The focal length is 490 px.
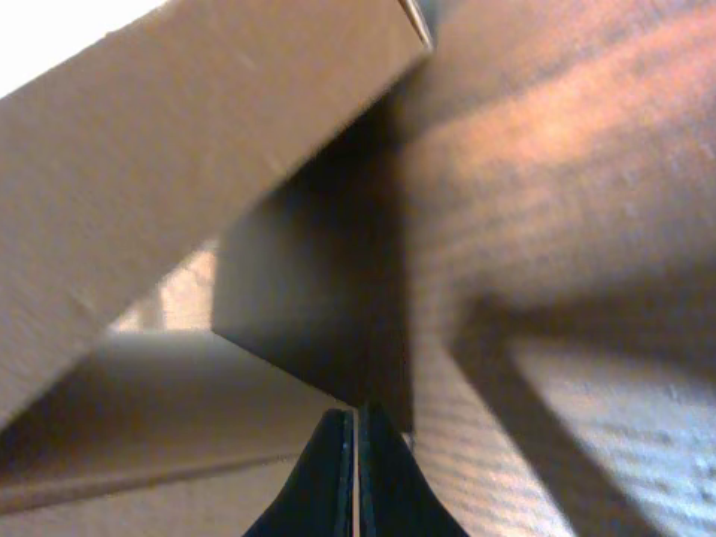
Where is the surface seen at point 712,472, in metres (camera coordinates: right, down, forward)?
(0.049, 0.028, 0.067)

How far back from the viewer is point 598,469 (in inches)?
3.21

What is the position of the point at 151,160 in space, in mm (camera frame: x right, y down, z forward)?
(-37, -19, 85)

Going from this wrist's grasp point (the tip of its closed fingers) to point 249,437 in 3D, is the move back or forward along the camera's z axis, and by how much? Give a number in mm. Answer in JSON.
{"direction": "forward", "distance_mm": 20}

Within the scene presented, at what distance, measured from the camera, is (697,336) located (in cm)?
6.9

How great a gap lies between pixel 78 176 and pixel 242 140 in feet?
0.10

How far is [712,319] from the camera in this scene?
0.07m

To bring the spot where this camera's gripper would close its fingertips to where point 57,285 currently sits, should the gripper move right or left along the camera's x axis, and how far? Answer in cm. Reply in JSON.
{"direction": "left", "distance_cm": 4.9}

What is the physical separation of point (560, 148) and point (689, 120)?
0.071 feet

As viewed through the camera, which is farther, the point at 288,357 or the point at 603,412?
the point at 288,357

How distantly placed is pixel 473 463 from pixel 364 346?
4.9cm

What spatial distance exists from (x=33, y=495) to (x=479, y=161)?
0.11 meters

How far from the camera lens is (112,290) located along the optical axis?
3.33 inches

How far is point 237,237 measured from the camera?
24.5 centimetres

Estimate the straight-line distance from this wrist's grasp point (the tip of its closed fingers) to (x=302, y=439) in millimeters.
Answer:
26

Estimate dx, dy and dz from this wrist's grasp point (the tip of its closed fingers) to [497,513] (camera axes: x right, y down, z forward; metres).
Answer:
(0.030, 0.016, 0.005)

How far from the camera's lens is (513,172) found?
0.322 ft

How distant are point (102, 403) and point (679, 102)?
0.483ft

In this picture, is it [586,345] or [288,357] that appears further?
[288,357]

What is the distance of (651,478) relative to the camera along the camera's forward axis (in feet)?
0.24

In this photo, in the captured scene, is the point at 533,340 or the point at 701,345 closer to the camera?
the point at 701,345

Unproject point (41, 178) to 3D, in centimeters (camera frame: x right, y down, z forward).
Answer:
(-5.0, -1.4, 7.6)

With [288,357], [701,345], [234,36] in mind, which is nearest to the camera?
[701,345]

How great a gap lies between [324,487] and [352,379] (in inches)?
3.44

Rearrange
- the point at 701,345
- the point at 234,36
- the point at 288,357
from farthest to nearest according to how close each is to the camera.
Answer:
1. the point at 288,357
2. the point at 234,36
3. the point at 701,345

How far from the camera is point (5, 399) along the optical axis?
7.7 centimetres

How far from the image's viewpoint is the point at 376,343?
138 millimetres
